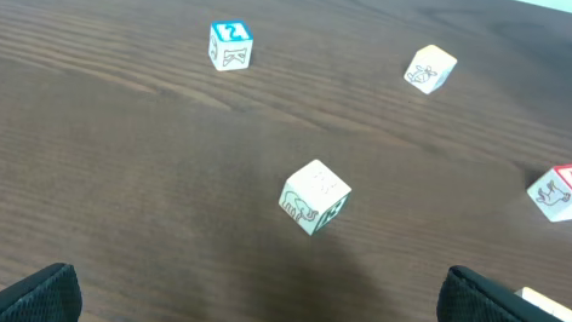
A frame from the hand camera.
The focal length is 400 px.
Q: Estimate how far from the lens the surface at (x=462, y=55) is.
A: 443 mm, roughly.
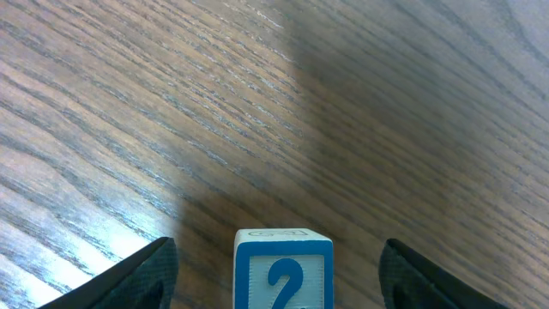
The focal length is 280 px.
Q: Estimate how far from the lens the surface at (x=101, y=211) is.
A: 105 mm, roughly.
